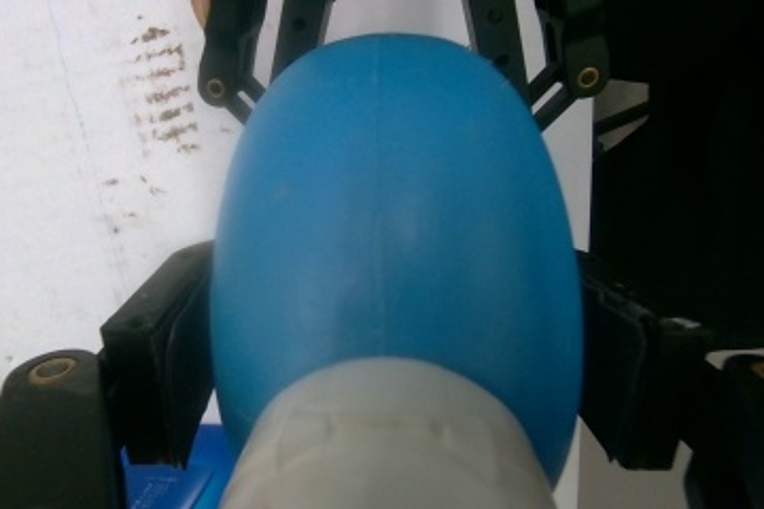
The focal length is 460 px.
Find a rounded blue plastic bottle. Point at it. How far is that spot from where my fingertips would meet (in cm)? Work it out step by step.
Where the fingertips would meet: at (375, 285), depth ≈ 11.4 cm
Rounded blue plastic bottle: at (393, 255), depth ≈ 6.6 cm
Forward = object depth − fingertip depth = 6.6 − 11.4 = -4.8 cm
Right of the fingertips ≈ -0.1 cm
Down from the fingertips ≈ -0.7 cm
Distance = √(forward² + right² + down²) = √((-4.8)² + (-0.1)² + (-0.7)²) = 4.9 cm
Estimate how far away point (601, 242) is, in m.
0.41
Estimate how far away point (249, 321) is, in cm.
7.1
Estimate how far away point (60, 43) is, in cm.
27.6
